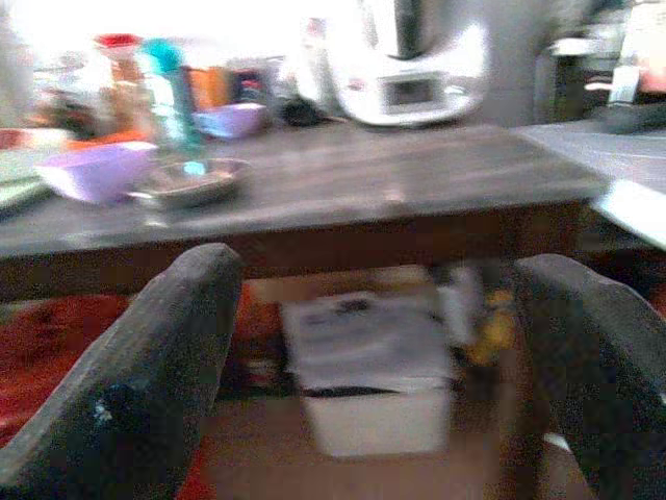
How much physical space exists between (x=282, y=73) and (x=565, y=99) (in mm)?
607

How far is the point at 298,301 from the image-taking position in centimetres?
104.2

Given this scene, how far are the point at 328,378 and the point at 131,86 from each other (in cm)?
77.0

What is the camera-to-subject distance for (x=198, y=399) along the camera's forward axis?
7.4 centimetres

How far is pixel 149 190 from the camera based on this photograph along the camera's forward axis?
21.63 inches

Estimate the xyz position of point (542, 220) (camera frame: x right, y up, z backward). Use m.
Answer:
(0.225, 0.025, -0.448)

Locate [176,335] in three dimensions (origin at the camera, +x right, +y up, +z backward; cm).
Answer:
(-2.4, -1.4, -6.6)

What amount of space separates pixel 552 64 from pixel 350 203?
700mm

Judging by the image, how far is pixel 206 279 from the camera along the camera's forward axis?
81 millimetres

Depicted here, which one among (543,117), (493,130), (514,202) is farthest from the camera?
(543,117)

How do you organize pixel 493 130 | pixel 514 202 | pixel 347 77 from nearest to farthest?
1. pixel 514 202
2. pixel 493 130
3. pixel 347 77

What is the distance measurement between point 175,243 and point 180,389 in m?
0.418

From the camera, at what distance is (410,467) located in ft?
3.023

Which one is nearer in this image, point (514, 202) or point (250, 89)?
point (514, 202)

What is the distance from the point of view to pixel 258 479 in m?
0.943

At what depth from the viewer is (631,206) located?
1.320 ft

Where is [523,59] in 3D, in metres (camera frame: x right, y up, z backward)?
(0.436, 0.417, -0.953)

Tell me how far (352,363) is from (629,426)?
2.771 feet

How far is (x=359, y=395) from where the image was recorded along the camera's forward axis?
0.861 metres

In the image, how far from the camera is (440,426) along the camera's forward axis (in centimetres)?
90.2

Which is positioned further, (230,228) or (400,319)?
(400,319)

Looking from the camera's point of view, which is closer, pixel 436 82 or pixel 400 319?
pixel 436 82

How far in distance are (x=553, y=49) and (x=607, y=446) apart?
3.123ft
